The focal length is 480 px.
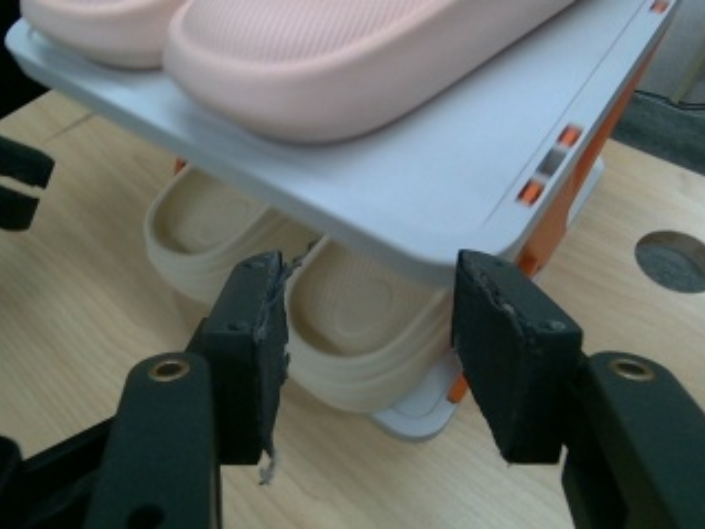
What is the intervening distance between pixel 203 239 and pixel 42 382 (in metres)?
0.138

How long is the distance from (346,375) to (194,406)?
174 mm

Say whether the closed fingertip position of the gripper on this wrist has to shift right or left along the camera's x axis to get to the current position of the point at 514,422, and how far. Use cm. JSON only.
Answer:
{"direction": "right", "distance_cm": 2.1}

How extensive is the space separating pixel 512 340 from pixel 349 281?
0.653 feet

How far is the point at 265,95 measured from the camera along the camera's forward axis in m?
0.145

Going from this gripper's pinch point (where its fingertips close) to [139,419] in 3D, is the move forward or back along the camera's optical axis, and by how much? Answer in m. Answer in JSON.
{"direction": "back", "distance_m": 0.055}

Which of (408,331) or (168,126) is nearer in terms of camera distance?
(168,126)

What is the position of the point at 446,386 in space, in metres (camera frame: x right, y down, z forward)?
(0.052, 0.068, 0.269)

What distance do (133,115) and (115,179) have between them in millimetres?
253

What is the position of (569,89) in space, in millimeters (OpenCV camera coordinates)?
(77, -62, 172)

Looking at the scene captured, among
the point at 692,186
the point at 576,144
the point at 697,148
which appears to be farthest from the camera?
the point at 697,148

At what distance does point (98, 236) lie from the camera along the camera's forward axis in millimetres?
363

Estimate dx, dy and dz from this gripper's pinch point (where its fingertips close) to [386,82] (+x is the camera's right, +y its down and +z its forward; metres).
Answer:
(0.007, -0.063, 0.038)

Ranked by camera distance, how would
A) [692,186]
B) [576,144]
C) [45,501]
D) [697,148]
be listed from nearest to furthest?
[45,501] → [576,144] → [692,186] → [697,148]

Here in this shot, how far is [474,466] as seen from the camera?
25.6 cm

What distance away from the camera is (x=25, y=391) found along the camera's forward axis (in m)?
0.294

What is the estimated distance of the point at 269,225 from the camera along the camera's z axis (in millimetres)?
283

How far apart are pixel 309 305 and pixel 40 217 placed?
0.876 feet

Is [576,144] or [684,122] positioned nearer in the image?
[576,144]

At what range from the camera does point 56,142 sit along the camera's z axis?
0.431 m

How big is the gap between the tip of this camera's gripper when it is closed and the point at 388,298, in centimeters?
15.8

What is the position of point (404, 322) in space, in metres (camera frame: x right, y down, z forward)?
(0.026, 0.030, 0.247)

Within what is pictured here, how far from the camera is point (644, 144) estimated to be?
1284mm

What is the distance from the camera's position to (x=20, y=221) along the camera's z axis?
26.4cm

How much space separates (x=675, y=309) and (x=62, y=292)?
0.409 metres

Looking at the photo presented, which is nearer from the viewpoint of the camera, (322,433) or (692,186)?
(322,433)

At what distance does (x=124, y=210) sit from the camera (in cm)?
37.6
